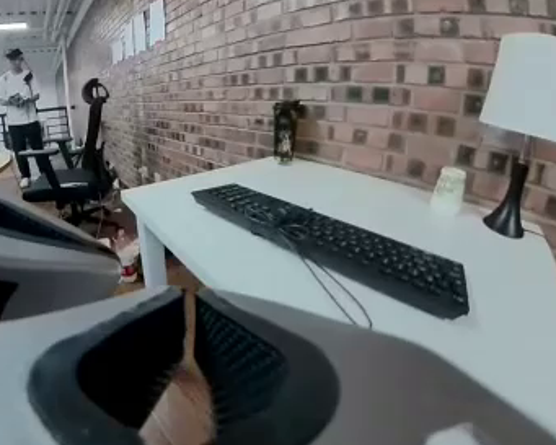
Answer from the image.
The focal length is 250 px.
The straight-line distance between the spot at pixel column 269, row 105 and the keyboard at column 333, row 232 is 66.7 centimetres.
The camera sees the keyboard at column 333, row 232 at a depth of 39.3 centimetres.
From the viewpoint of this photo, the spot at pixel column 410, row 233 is 46.1 centimetres away.
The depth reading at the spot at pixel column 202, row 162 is 123.8 centimetres.
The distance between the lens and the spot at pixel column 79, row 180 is 120.4 centimetres.
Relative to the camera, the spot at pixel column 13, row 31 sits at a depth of 154.2 centimetres.
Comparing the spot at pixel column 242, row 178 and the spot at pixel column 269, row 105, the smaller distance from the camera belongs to the spot at pixel column 242, row 178.
